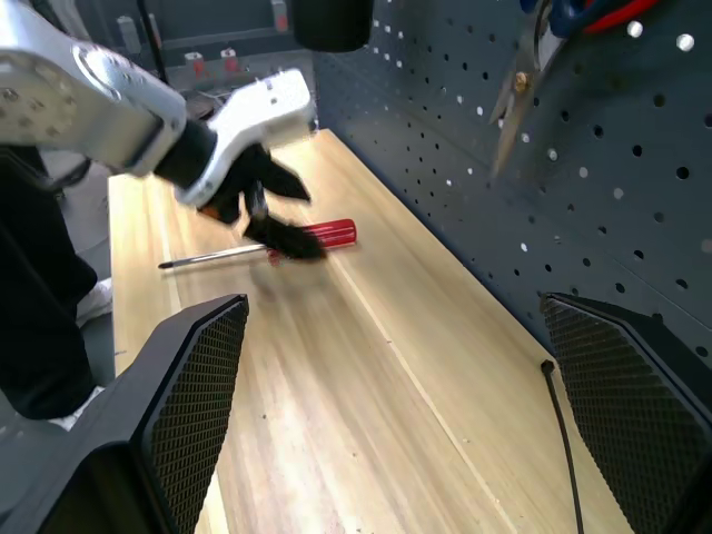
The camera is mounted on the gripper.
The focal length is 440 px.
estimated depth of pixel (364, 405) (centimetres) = 29.0
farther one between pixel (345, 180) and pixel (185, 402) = pixel (345, 180)
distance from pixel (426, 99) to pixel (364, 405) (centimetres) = 25.2
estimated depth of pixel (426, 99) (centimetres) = 37.0
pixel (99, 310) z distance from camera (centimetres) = 119.7
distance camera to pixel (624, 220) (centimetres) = 22.9
